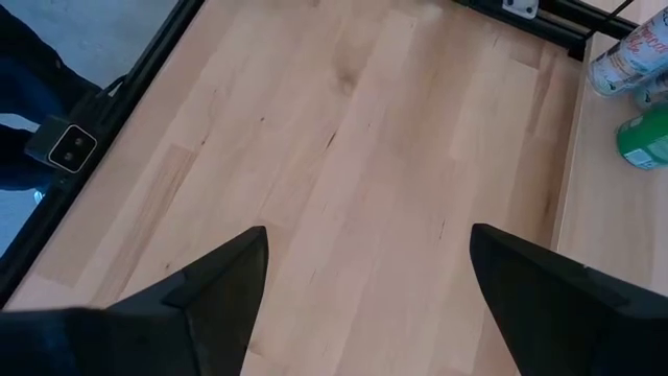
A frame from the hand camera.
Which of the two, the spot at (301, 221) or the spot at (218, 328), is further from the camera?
the spot at (301, 221)
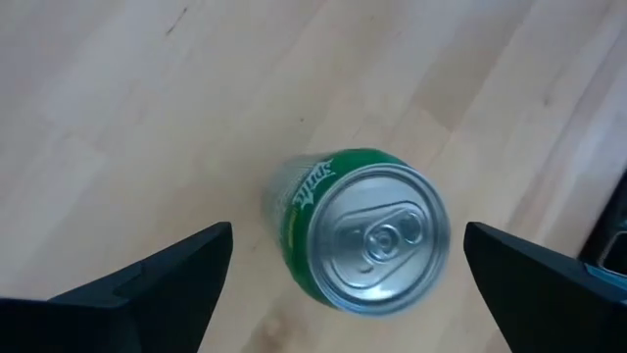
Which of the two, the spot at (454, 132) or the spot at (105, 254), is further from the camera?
the spot at (454, 132)
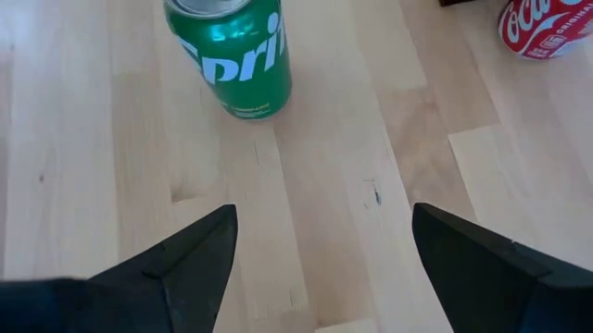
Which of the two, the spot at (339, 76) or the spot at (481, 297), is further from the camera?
the spot at (339, 76)
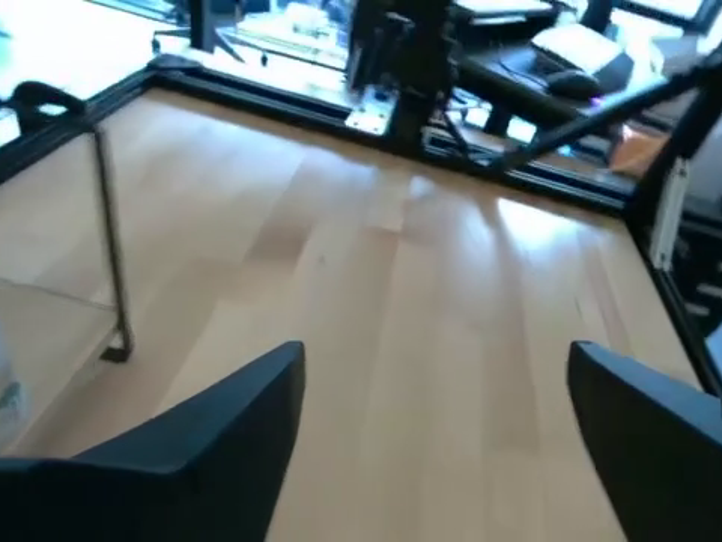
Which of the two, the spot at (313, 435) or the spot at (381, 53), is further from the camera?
the spot at (381, 53)
